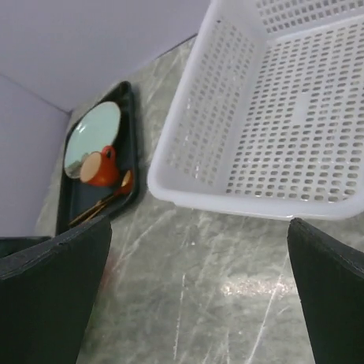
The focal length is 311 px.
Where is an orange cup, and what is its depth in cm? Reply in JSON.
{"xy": [100, 168], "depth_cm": 57.3}
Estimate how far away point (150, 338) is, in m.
0.423
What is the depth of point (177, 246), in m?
0.457
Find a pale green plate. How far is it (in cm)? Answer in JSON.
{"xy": [93, 139], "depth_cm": 72.2}
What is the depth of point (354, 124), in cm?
35.8
